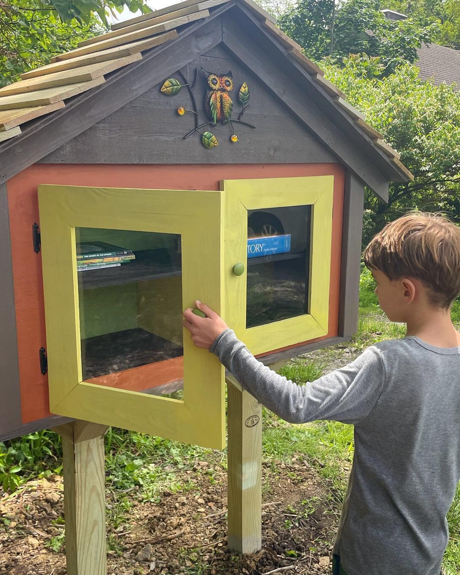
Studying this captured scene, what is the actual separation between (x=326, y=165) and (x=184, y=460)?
2351 millimetres

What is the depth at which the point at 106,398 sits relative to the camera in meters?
1.77

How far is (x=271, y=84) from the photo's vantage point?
2.20m

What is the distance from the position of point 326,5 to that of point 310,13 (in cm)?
50

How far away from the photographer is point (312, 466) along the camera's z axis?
12.8 feet

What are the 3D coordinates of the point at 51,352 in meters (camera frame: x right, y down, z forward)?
(-0.55, 0.20, 1.78)

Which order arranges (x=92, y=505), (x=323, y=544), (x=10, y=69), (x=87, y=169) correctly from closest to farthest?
(x=87, y=169), (x=92, y=505), (x=323, y=544), (x=10, y=69)

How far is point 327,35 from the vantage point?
16.4m

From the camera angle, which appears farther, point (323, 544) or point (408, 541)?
point (323, 544)

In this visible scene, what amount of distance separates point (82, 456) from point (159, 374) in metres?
0.54

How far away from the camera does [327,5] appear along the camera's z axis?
16.2 m

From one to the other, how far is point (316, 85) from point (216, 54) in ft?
1.50

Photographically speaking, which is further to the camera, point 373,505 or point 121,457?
point 121,457

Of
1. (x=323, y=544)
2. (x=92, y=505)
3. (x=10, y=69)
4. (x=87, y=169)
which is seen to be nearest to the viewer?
(x=87, y=169)

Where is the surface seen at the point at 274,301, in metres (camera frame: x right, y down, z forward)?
(0.18, 0.06, 2.36)

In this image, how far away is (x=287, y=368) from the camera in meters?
5.22

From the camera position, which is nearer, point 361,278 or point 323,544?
point 323,544

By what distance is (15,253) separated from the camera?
1.68 metres

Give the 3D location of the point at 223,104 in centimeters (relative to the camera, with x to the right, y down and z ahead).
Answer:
(-2, -66, 207)

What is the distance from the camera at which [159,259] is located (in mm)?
1788

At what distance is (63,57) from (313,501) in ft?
9.30

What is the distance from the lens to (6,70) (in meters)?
3.78

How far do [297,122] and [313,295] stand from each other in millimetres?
731
